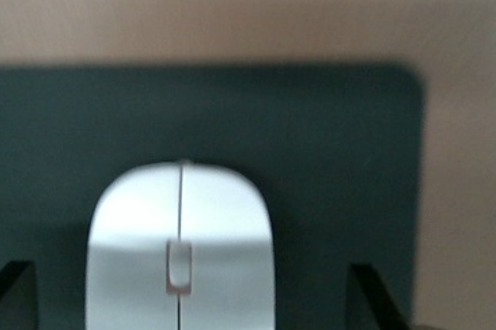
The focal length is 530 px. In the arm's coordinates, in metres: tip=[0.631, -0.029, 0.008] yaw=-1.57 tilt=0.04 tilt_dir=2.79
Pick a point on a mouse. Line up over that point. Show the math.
Mouse: pixel (180, 281)
Spot straight below the gripper: (191, 293)
Error right in the image ≈ -0.003 m
Error up in the image ≈ 0.009 m
Image right, in the arm's axes = (cos(yaw), sin(yaw)) = (cos(-1.57), sin(-1.57)) = (0.001, -1.000)
Image up, in the arm's axes = (-sin(yaw), cos(yaw)) = (1.000, 0.001)
Move = error right × image right + error up × image up = -0.003 × (0.001, -1.000) + 0.009 × (1.000, 0.001) = (0.009, 0.003) m
New position = tip + move = (0.631, -0.029) + (0.009, 0.003) = (0.640, -0.026) m
Length of the move = √(0.009² + 0.003²) = 0.009 m
Lined up before the move (within 0.02 m)? 0.009 < 0.02, so yes
